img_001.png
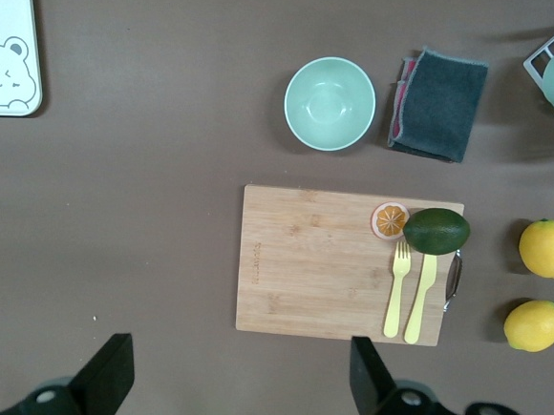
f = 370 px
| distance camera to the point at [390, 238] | 0.556 m. |
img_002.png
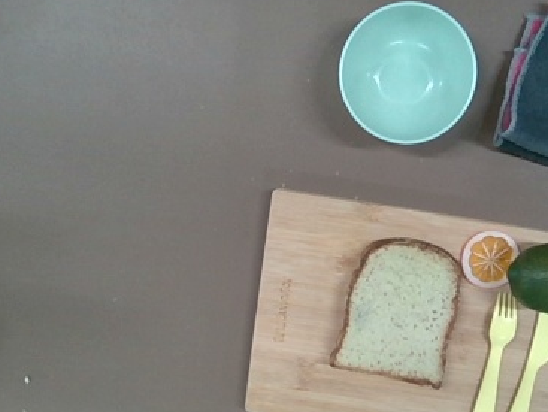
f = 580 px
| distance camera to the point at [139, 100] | 0.590 m. |
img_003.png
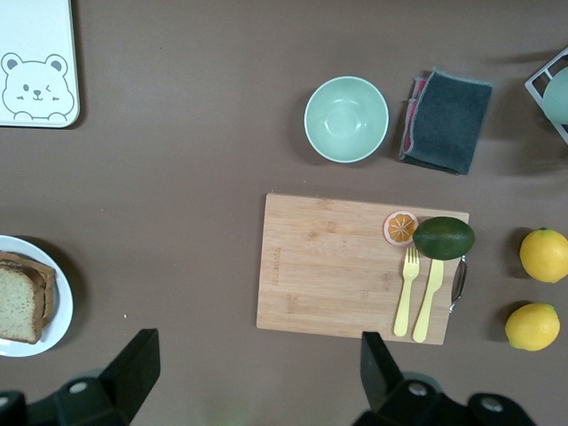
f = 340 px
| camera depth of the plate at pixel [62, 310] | 0.591 m. |
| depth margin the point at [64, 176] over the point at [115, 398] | 0.458 m. |
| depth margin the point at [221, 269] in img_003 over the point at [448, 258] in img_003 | 0.085 m. |
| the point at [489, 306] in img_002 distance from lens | 0.550 m. |
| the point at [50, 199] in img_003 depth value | 0.580 m. |
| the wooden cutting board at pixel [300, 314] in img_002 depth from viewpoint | 0.578 m. |
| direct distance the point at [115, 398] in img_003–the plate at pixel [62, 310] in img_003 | 0.591 m. |
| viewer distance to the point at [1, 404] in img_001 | 0.642 m. |
